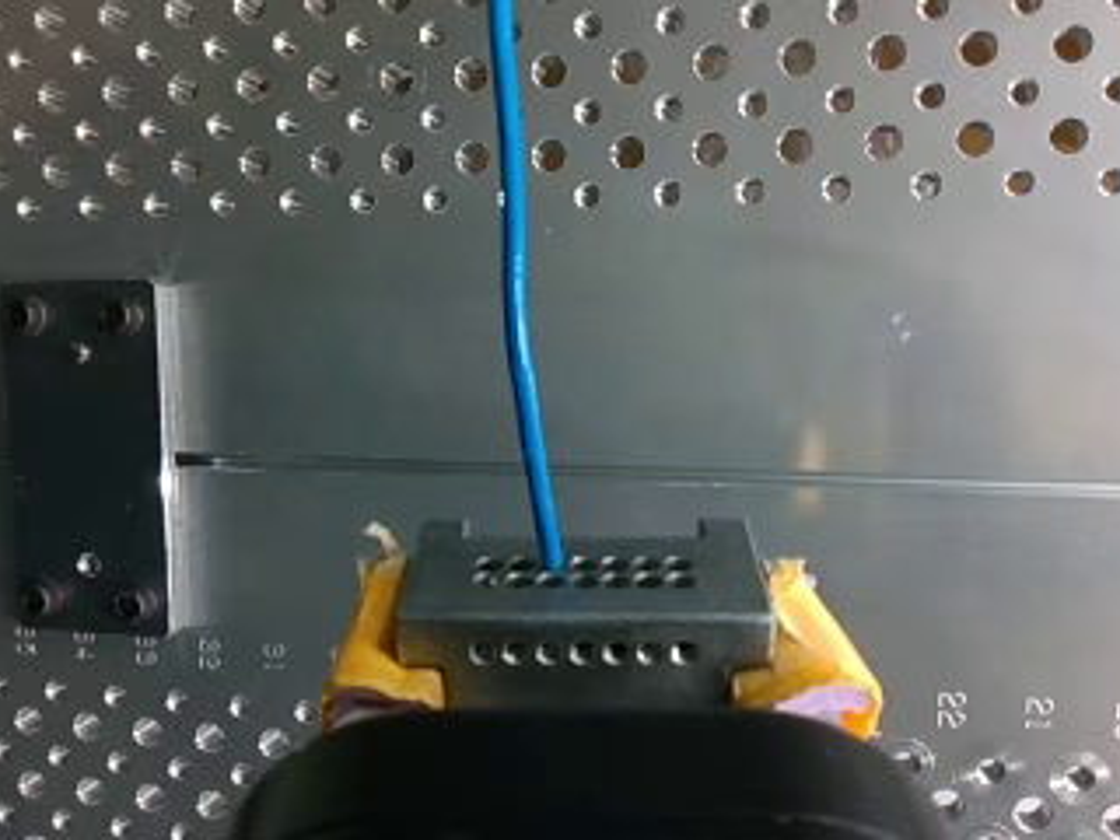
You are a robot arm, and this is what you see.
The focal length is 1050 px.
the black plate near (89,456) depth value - 0.297 m
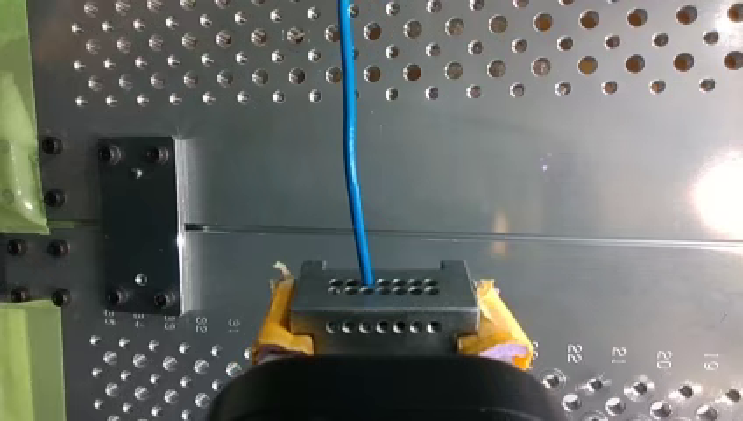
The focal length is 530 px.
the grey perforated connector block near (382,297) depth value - 0.117 m
